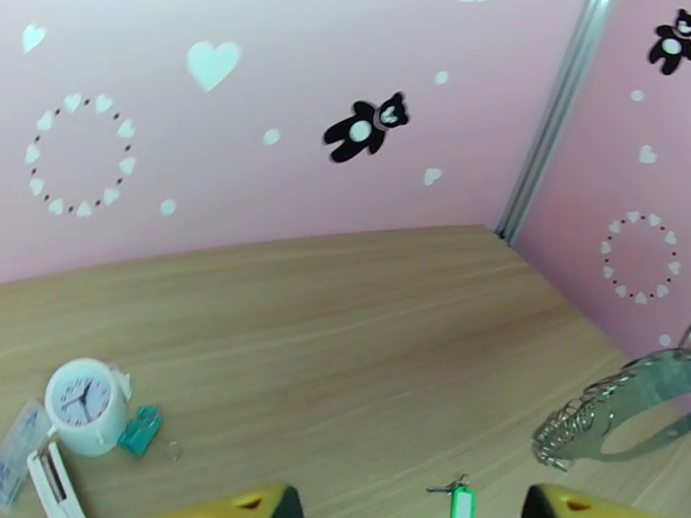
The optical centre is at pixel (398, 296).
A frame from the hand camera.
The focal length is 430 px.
**Question:** Locate the green key relative to the gripper fingertips. Express the answer as x, y, z in inches on the camera axes x forward, y right, z down.
**Answer:** (11.1, 1.8, 6.0)

**Question:** Find the displacement vector from the gripper fingertips to the white clock charm, in inches, with components along the camera axes, x forward, y right, z down.
**Answer:** (7.9, -12.0, 2.0)

**Question:** Locate the teal clip relative to the gripper fingertips. Express the answer as x, y, z in inches on the camera axes x forward, y right, z down.
**Answer:** (8.7, -9.8, 2.9)

